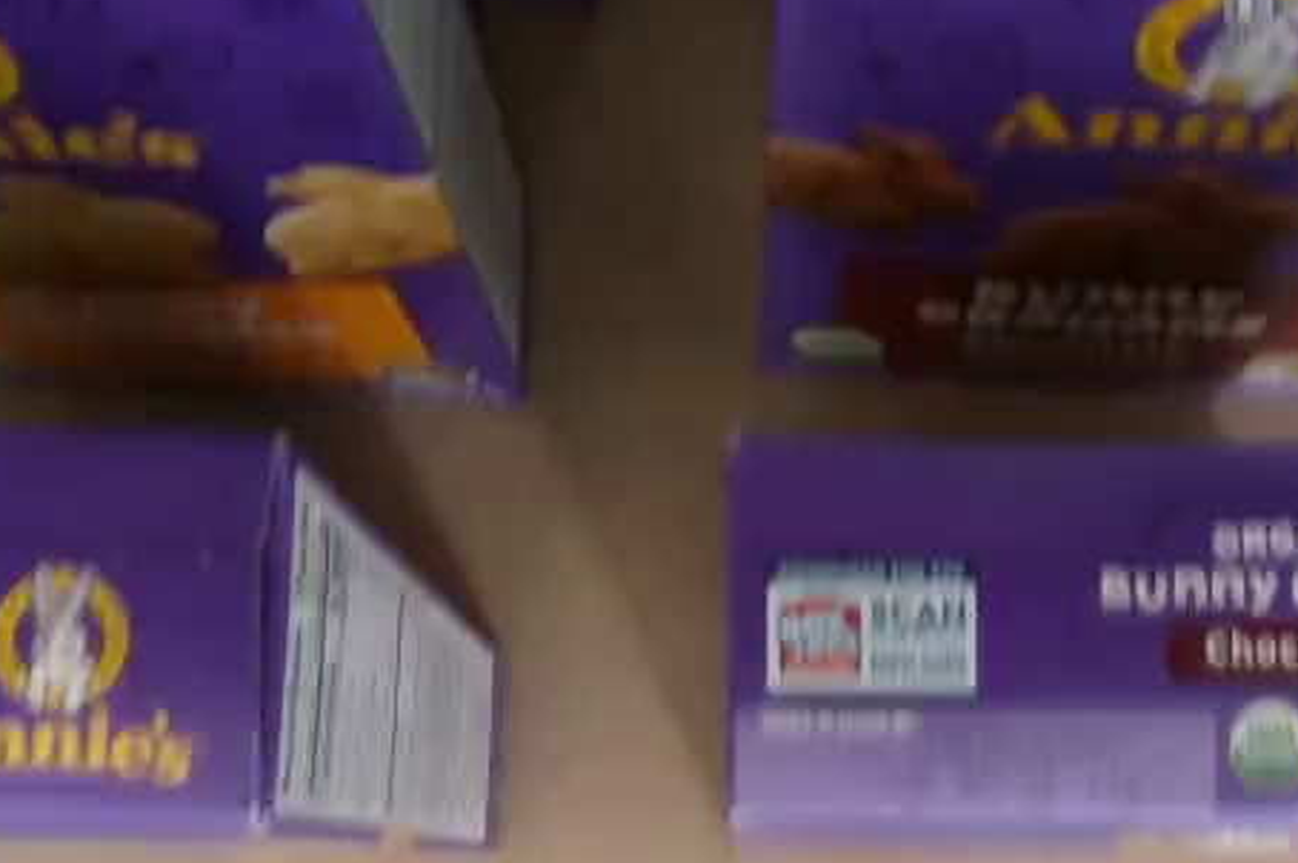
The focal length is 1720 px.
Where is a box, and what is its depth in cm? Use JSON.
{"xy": [95, 632], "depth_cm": 20.1}
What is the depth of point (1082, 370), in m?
0.391
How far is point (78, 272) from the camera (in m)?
0.326
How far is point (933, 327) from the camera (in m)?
0.365
